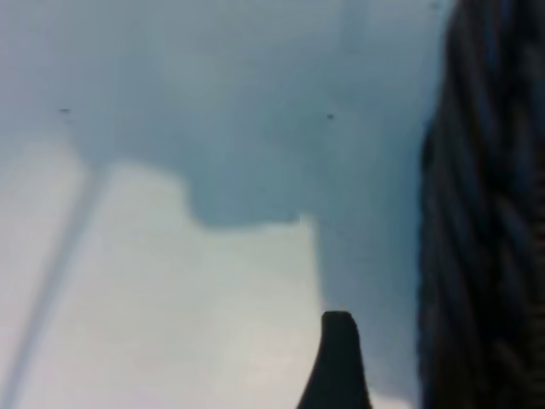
Can you tell how far the point at <199, 339> is from the camera?
Answer:
18.1 cm
Camera-to-point at <102, 84> range?
Answer:
16.6 cm
Estimate the true distance between the point at <144, 164> and the point at <102, 383>.
Answer:
9.3 cm
Depth estimate for the point at <144, 164>, please.
Answer:
17.0 cm
